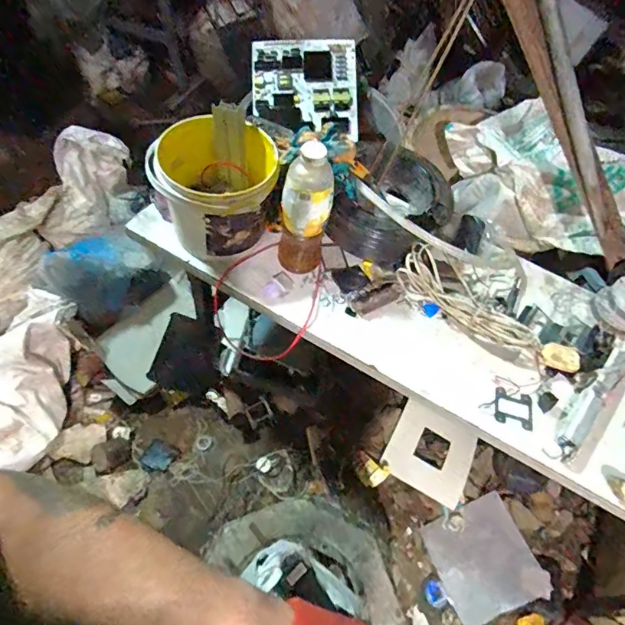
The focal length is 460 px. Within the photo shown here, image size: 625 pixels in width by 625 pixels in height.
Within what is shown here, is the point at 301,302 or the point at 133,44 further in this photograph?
the point at 133,44

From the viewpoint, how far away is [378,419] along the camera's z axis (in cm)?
145.7

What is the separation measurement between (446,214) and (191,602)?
738mm

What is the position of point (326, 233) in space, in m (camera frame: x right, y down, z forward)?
(0.029, -0.158, 0.920)

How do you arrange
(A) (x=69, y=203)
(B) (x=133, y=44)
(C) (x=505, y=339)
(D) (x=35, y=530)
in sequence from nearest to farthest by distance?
(D) (x=35, y=530) → (C) (x=505, y=339) → (A) (x=69, y=203) → (B) (x=133, y=44)

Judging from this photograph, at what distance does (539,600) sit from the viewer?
124.1 cm

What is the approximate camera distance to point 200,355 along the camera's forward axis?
1371 mm

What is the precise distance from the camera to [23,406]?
1.26 m

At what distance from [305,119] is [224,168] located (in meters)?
0.56

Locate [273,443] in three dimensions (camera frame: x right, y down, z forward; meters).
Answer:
(-0.113, 0.377, 1.376)

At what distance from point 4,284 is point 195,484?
0.75 m

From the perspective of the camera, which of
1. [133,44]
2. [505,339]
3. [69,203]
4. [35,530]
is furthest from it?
[133,44]

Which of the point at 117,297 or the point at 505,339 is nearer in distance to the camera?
the point at 505,339

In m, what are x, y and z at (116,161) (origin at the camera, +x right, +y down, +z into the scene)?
(-0.638, -0.495, 1.494)

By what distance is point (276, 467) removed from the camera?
135.3 cm

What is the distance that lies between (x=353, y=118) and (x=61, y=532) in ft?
4.04

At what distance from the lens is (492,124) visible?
124.5 centimetres

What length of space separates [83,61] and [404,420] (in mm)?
2162

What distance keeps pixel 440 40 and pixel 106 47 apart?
5.568ft

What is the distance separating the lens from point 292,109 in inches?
52.29

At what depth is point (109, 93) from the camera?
7.789 feet

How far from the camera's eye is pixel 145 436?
1.37 metres

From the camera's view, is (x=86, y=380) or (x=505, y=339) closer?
(x=505, y=339)
